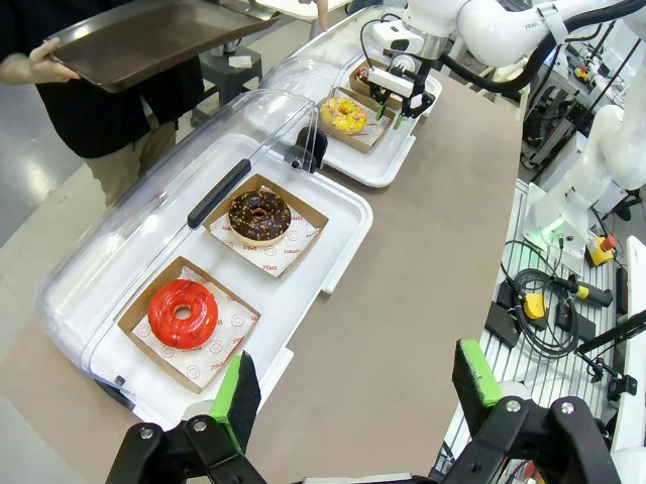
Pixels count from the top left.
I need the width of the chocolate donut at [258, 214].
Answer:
From the image, the width of the chocolate donut at [258, 214] is estimated at 90 mm.
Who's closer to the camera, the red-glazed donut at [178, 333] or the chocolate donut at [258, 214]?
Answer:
In the comparison between the red-glazed donut at [178, 333] and the chocolate donut at [258, 214], the closer to the camera is the red-glazed donut.
